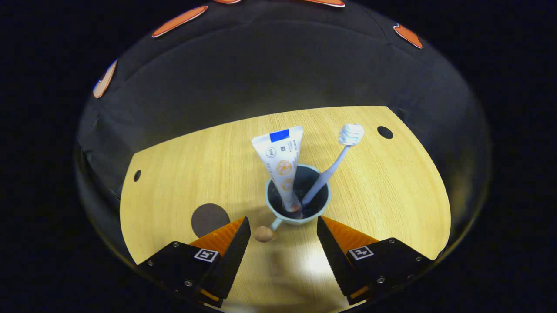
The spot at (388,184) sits 9 inches from the camera.
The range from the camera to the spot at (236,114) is 14 inches.
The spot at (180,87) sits 9 inches from the camera.
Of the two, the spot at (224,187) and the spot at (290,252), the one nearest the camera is the spot at (290,252).
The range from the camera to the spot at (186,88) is 10 inches.
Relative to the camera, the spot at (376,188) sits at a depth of 9 inches.
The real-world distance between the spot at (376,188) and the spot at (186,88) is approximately 20 inches.
